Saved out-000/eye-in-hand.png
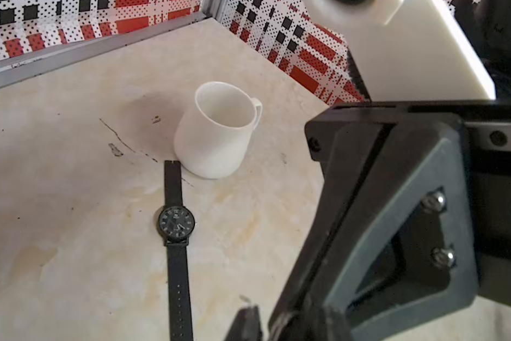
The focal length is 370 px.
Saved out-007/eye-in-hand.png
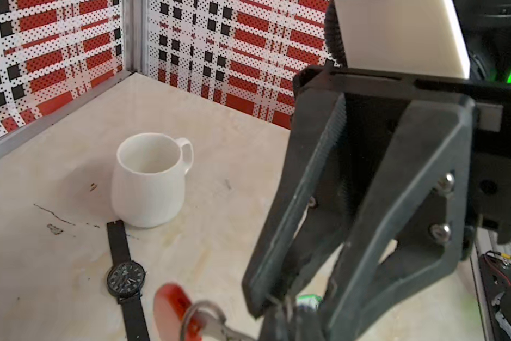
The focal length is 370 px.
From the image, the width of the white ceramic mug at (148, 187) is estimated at nine centimetres.
